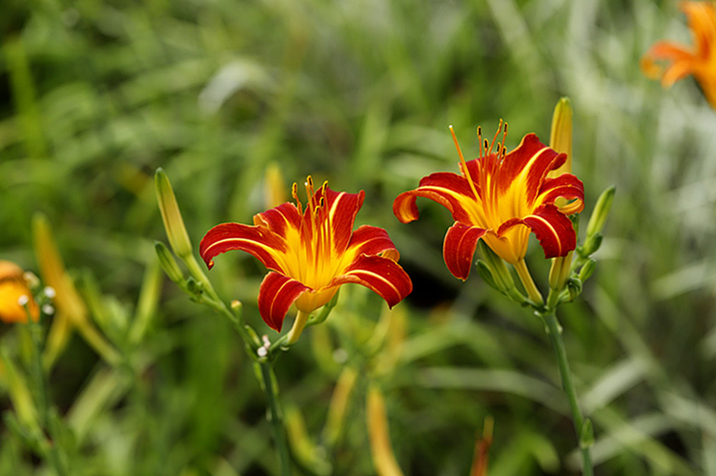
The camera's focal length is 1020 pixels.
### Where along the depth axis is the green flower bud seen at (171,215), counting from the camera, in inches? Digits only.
23.1

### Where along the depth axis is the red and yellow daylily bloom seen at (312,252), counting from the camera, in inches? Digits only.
21.5

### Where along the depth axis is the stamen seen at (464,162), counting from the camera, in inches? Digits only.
21.3

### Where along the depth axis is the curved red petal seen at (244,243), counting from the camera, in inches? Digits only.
20.8

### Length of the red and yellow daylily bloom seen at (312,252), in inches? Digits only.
4.1

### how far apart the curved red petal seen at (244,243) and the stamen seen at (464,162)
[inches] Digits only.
4.9

